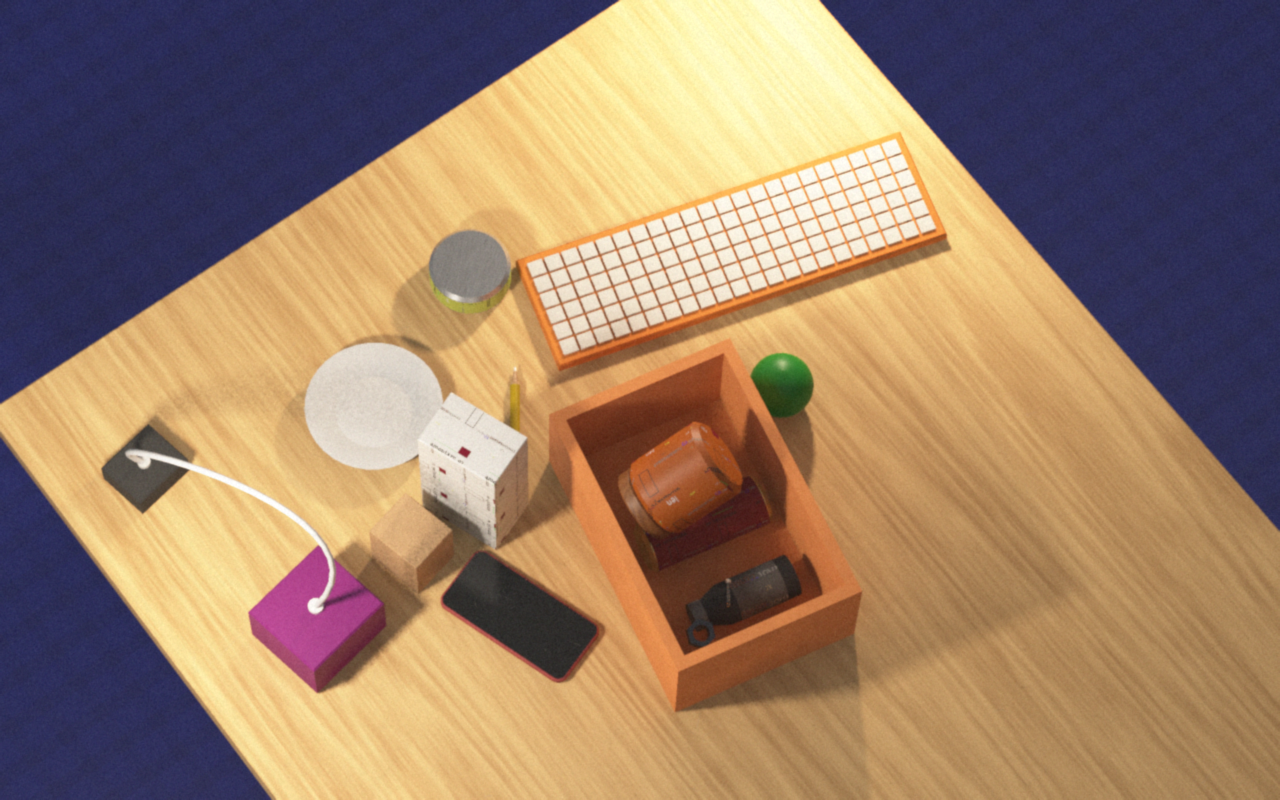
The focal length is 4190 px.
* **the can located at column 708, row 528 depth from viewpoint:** 4.20 metres
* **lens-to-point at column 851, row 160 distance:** 4.41 metres
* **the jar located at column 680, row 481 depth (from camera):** 4.12 metres
